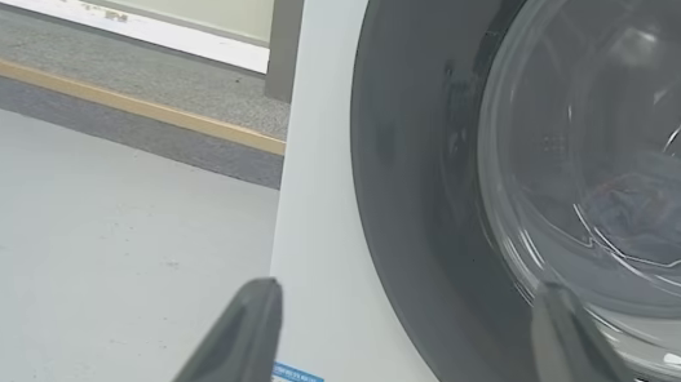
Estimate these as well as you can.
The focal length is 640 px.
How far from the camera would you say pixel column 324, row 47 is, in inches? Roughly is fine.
It's 20 inches away.
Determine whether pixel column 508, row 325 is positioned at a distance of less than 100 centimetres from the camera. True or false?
true
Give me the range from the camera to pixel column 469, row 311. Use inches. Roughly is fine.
20 inches from the camera.
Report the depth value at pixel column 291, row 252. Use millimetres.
It's about 600 millimetres away.
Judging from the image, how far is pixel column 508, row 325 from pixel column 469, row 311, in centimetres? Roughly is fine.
Around 4 centimetres, point to point.
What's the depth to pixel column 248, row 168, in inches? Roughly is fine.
Its depth is about 56 inches.
